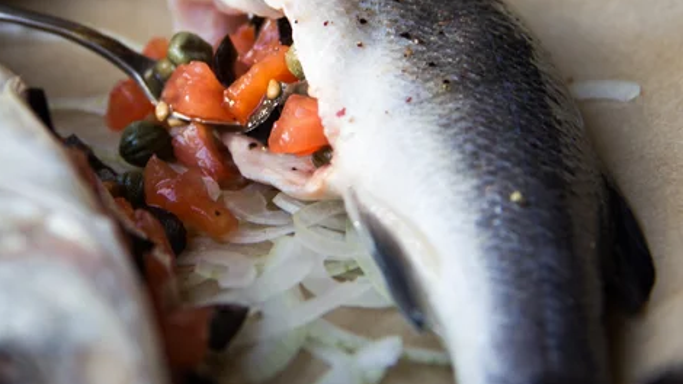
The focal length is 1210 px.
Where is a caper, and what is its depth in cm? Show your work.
Position in the image: (146, 143)
Opposite edges: (119, 144), (170, 141)
Size in the image = √((170 - 119)² + (144 - 141)²) = 51 px
Physical size ≈ 1.0 cm
Distance = focal length × physical size / size in the image = 1210 × 1.0 / 51 = 23.7 cm
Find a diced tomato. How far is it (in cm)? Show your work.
Position in the image: (186, 198)
Opposite edges: (144, 168), (233, 230)
Size in the image = √((233 - 144)² + (230 - 168)²) = 108 px
Physical size ≈ 2.1 cm
Distance = focal length × physical size / size in the image = 1210 × 2.1 / 108 = 23.5 cm
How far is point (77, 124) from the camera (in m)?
0.274
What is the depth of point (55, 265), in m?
0.176
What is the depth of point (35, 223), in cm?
18.1
